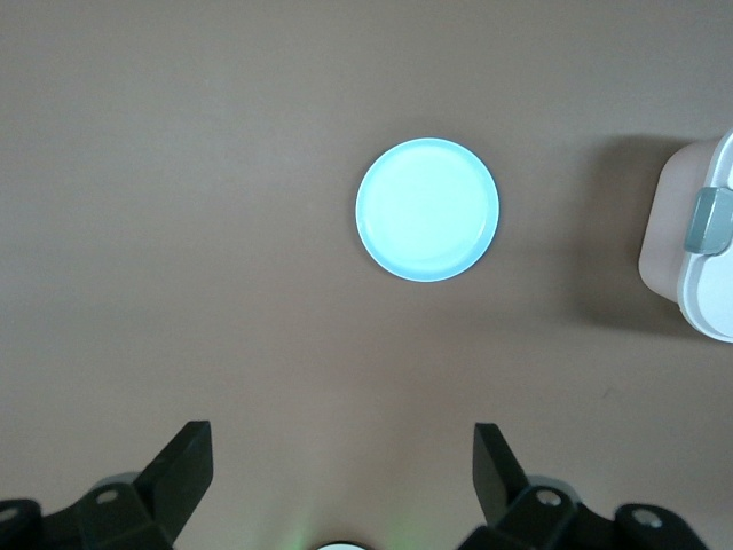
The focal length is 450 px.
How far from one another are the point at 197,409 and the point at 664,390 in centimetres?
68.7

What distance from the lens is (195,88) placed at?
584 mm

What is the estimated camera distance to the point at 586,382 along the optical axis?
632 mm

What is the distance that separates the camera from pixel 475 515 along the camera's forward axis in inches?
26.92

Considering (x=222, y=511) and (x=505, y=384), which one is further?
(x=222, y=511)

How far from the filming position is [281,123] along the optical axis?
0.59 meters

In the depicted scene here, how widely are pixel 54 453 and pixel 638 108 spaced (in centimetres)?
99.1

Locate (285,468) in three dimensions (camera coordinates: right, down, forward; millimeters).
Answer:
(-131, 292, 686)

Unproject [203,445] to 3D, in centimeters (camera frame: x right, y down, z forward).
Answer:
(-5.4, 5.4, 14.4)

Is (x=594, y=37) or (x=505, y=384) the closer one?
(x=594, y=37)

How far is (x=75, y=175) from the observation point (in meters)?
0.62

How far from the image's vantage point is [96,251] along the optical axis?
635mm

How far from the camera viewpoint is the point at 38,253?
64.1cm

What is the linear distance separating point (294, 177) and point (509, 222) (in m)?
0.29

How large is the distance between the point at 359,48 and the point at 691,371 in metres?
0.63

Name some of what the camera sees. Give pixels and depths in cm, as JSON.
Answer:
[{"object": "blue plate", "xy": [427, 209], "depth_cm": 59.0}, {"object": "white box", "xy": [700, 264], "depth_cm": 44.1}]

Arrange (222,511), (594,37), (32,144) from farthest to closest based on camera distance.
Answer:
1. (222,511)
2. (32,144)
3. (594,37)

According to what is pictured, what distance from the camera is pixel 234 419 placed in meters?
0.68
